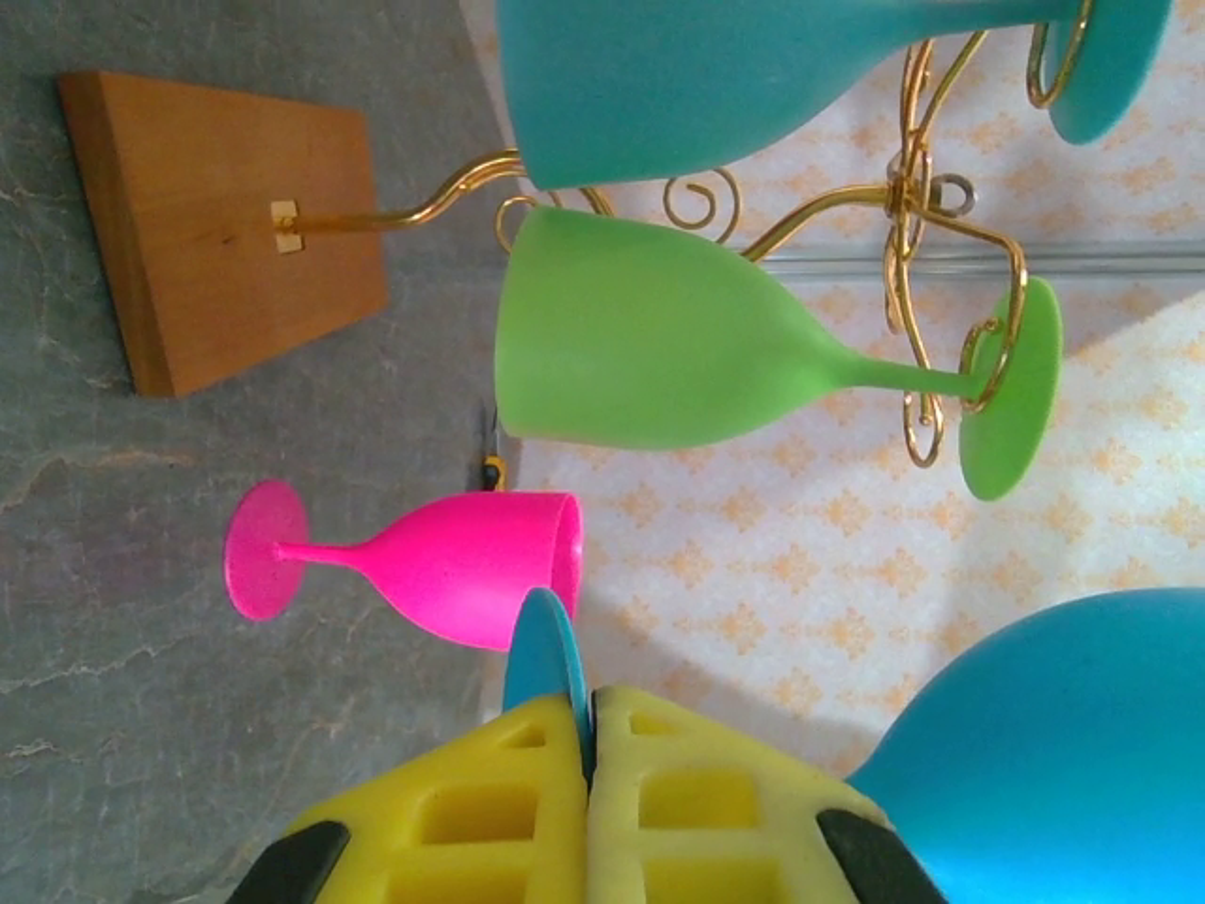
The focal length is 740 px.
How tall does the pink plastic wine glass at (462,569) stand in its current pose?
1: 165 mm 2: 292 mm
1
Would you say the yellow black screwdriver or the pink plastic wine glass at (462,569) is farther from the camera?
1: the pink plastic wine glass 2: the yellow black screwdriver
2
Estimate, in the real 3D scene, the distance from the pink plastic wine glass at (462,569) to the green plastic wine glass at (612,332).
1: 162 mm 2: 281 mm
1
